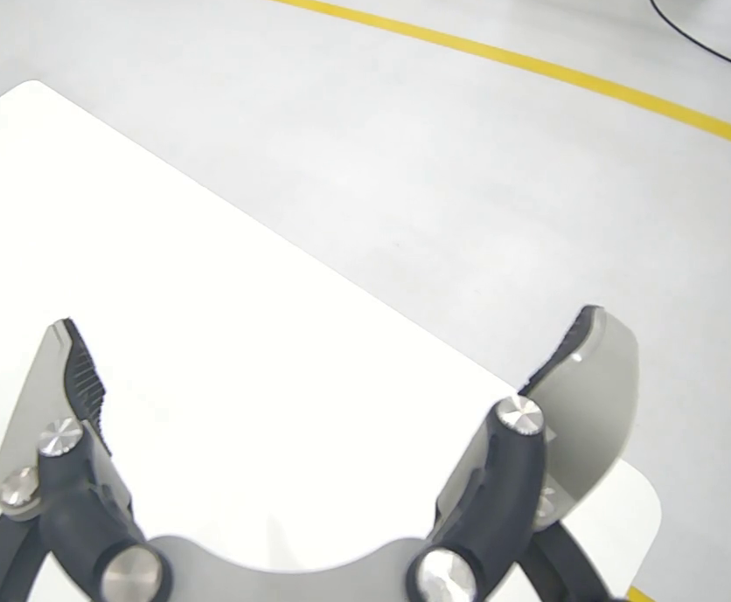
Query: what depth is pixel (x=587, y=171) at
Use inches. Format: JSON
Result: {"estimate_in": 52.5}
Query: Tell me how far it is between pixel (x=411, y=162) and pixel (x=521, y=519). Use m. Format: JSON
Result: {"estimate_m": 1.392}
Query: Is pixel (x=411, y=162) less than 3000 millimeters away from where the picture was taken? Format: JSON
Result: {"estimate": true}
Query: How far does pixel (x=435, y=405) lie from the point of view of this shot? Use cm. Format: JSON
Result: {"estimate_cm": 35.2}
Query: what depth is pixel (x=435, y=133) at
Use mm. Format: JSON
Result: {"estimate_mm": 1438}
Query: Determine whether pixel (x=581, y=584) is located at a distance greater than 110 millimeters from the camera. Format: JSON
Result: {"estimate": false}
